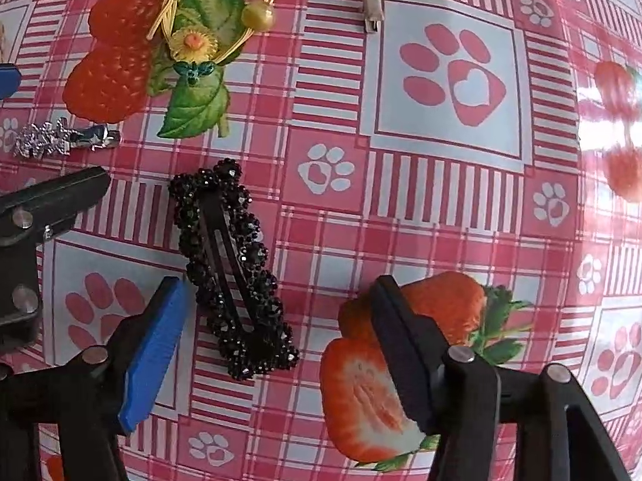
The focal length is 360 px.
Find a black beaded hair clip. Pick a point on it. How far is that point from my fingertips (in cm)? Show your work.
Where the fingertips would meet: at (279, 292), depth: about 12.9 cm
Black beaded hair clip: at (212, 201), depth: about 12.3 cm
Ahead = object depth - fingertip depth = 12.3 - 12.9 = -0.6 cm
Right of the fingertips: about -2.3 cm
Down from the fingertips: about -3.4 cm
Straight-line distance = sqrt(ahead^2 + right^2 + down^2) = sqrt((-0.6)^2 + (-2.3)^2 + (-3.4)^2) = 4.1 cm
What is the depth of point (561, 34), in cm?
12.3
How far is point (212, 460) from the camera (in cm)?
12.2
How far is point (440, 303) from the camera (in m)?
0.119
